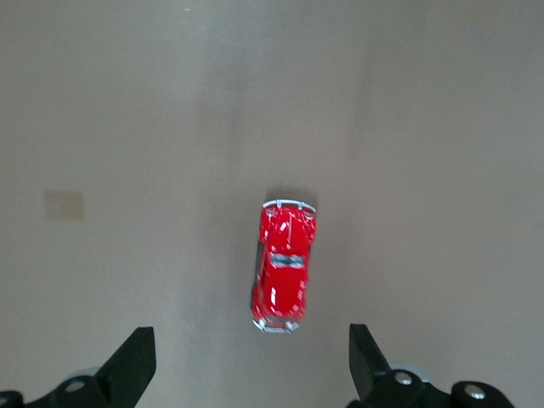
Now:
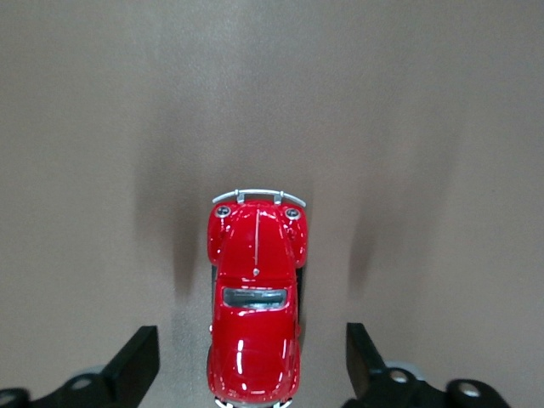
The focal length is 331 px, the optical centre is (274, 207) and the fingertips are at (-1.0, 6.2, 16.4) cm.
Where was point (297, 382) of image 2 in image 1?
[303, 312]
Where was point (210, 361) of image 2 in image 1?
[255, 296]
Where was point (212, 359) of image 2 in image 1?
[257, 295]
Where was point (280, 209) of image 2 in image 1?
[302, 212]
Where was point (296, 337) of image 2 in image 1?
[306, 284]
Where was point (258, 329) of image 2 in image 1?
[288, 277]
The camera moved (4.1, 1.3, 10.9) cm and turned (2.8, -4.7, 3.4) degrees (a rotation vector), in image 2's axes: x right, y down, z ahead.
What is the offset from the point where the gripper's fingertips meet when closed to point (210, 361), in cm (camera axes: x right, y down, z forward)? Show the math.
In image 1: (255, 296)
Lens distortion: small
Without the rotation = (255, 296) rotated by (-2.8, 4.7, -3.4) degrees = (288, 314)
Shift in x = 288 - 210 = 78 px
Pixels from centre = 288 - 274 = 14 px
Depth = (focal length * move right - pixels from centre * move ahead) / shift = (331 * 4.1 - 14 * 10.9) / 78 = (1357.1 - 152.6) / 78 = 1204.5 / 78 = 15.4 cm
Right of the camera = (x - centre x) * depth / focal length = (210 - 274) * 15.4 / 331 = -3.0 cm
Down from the camera = (y - centre y) * depth / focal length = (361 - 207) * 15.4 / 331 = 7.2 cm
From the fingertips = (right, down, depth) - fingertips = (-3.0, 7.2, 15.4) - (-1.0, 6.2, 16.4) = (-2.0, 1.0, -1.0) cm
Between the fingers? maybe
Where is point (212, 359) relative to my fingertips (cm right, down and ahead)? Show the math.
In image 1: (257, 295)
Lens distortion: small
Without the rotation = (257, 295) rotated by (-2.8, 4.7, -3.4) degrees = (290, 313)
Shift in x = 290 - 212 = 78 px
Pixels from centre = 290 - 274 = 16 px
Depth = (focal length * move right - pixels from centre * move ahead) / shift = (331 * 4.1 - 16 * 10.9) / 78 = (1357.1 - 174.4) / 78 = 1182.7 / 78 = 15.2 cm
Right of the camera = (x - centre x) * depth / focal length = (212 - 274) * 15.2 / 331 = -2.8 cm
Down from the camera = (y - centre y) * depth / focal length = (359 - 207) * 15.2 / 331 = 7.0 cm
From the fingertips = (right, down, depth) - fingertips = (-2.8, 7.0, 15.2) - (-1.0, 6.2, 16.4) = (-1.8, 0.8, -1.2) cm
Between the fingers? yes
